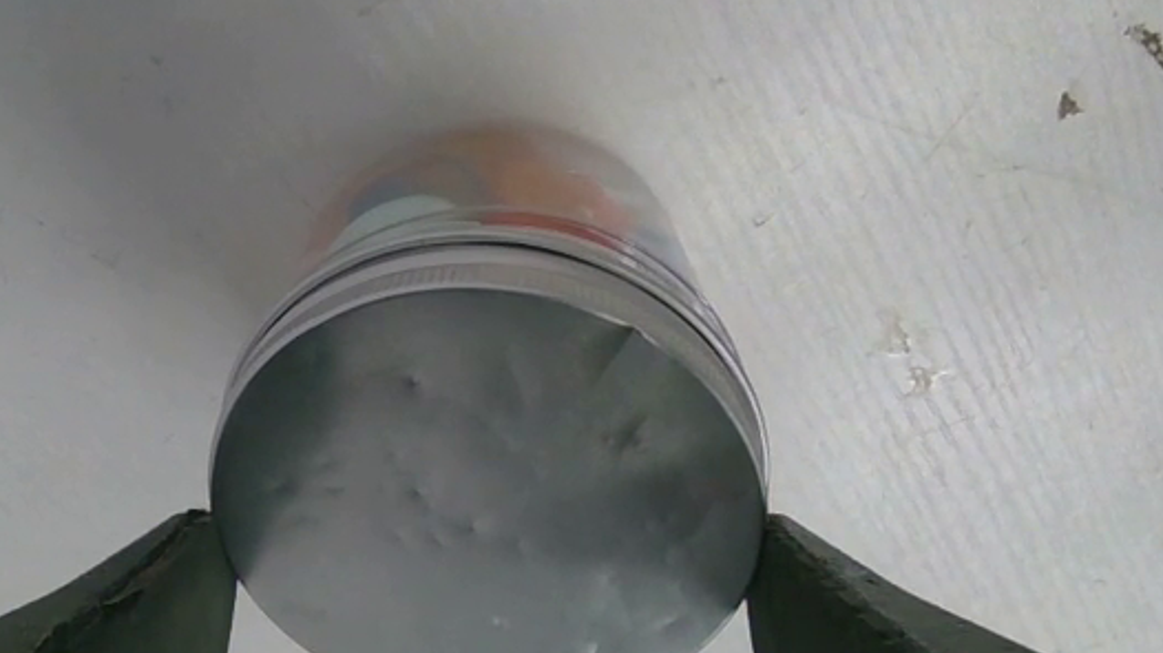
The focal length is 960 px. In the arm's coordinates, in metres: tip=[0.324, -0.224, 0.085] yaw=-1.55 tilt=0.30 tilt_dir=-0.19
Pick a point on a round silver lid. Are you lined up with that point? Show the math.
Round silver lid: pixel (487, 479)
Where the gripper would land: (494, 536)
Offset right in the image: about -0.001 m
Offset up in the image: about 0.018 m
Image right, in the arm's axes = (cos(yaw), sin(yaw)) = (cos(-1.55), sin(-1.55)) = (0.021, -1.000)
Image up, in the arm's axes = (-sin(yaw), cos(yaw)) = (1.000, 0.021)
Move = offset right * image right + offset up * image up = -0.001 * (0.021, -1.000) + 0.018 * (1.000, 0.021) = (0.018, 0.001) m
Target = tip + move = (0.324, -0.224) + (0.018, 0.001) = (0.342, -0.223) m
Length of the move = sqrt(0.018^2 + 0.001^2) = 0.018 m
Lined up (within 0.02 m)? 0.018 < 0.02, so yes
